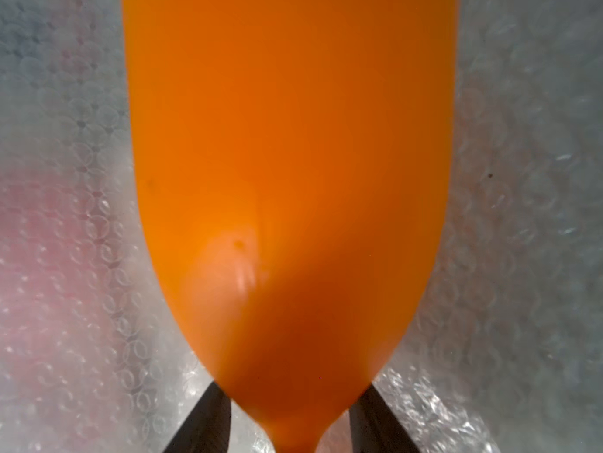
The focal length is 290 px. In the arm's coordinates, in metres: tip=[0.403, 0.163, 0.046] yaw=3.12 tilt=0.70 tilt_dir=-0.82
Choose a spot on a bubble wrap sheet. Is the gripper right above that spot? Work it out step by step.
Bubble wrap sheet: at (554, 263)
Spot straight below the gripper: (283, 398)
Error right in the picture ≈ 0.073 m
Error up in the picture ≈ 0.042 m
Picture right, in the arm's axes = (cos(yaw), sin(yaw)) = (cos(3.12), sin(3.12)) = (-1.000, 0.022)
Picture up, in the arm's axes = (-sin(yaw), cos(yaw)) = (-0.022, -1.000)
Move = error right × picture right + error up × picture up = 0.073 × (-1.000, 0.022) + 0.042 × (-0.022, -1.000) = (-0.074, -0.040) m
New position = tip + move = (0.403, 0.163) + (-0.074, -0.040) = (0.329, 0.123) m
Distance to move = √((-0.074)² + (-0.040)²) = 0.084 m
Lined up (within 0.02 m)? 0.084 ≥ 0.02, so no
